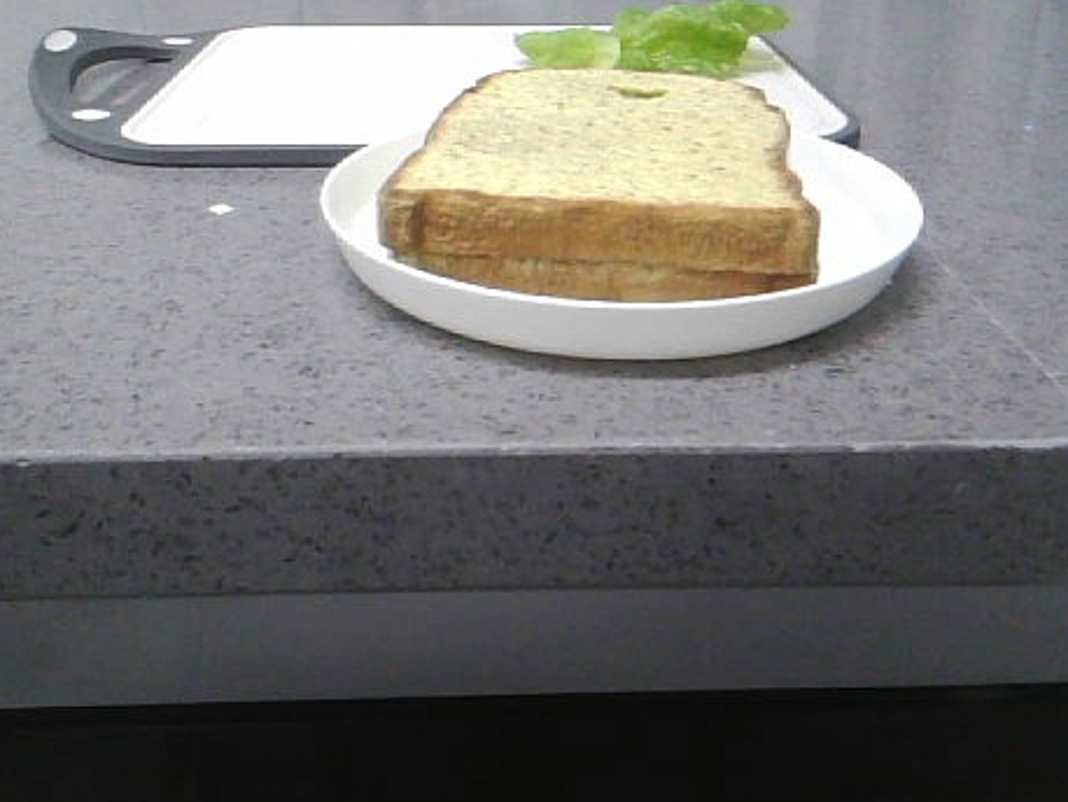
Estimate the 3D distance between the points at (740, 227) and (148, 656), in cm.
19.2
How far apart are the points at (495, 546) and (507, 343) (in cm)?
5.2
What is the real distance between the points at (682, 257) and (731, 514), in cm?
6.7
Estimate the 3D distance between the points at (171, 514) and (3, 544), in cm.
4.1
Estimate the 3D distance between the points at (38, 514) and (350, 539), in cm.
7.2
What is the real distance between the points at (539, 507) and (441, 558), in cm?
2.7
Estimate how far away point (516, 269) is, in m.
0.313
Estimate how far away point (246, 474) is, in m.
0.262
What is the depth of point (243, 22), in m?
0.850
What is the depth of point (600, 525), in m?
0.270
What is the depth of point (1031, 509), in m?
0.271
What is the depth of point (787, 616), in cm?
30.7
